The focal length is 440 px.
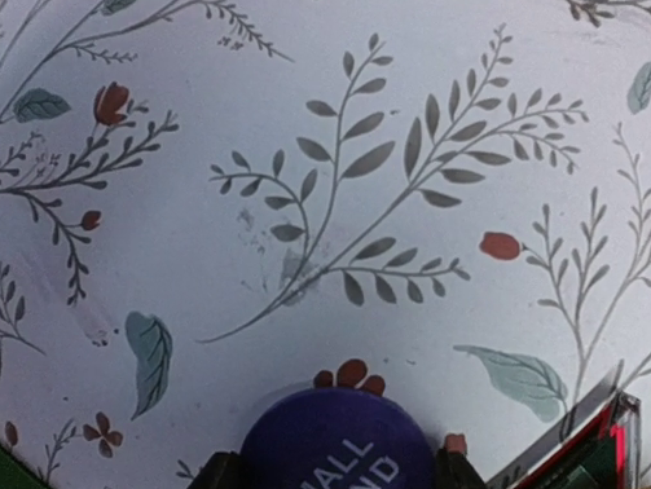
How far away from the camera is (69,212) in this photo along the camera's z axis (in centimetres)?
10.3

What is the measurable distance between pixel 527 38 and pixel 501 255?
0.054m

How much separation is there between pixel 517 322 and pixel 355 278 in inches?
1.51

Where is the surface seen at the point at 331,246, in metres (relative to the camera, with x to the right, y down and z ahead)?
(0.001, 0.000, 0.096)

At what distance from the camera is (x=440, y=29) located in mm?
94

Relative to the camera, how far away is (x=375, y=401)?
0.298 ft

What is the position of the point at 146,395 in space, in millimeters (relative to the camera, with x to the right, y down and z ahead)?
(-45, 38, 100)

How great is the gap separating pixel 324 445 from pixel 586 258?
0.243 ft

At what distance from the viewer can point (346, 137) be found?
96mm

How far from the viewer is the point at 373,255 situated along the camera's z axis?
9.5 cm

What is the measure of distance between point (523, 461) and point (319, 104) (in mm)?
98

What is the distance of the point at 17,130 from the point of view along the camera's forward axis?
10.5 centimetres

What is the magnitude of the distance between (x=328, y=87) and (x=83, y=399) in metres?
0.102

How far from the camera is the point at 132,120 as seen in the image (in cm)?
10.1

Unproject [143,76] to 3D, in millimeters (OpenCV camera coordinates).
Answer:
(-47, -43, 101)

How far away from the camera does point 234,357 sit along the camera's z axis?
0.098m

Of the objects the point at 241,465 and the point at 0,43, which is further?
the point at 0,43

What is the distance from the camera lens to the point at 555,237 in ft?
0.300

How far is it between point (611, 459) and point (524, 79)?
0.096 metres
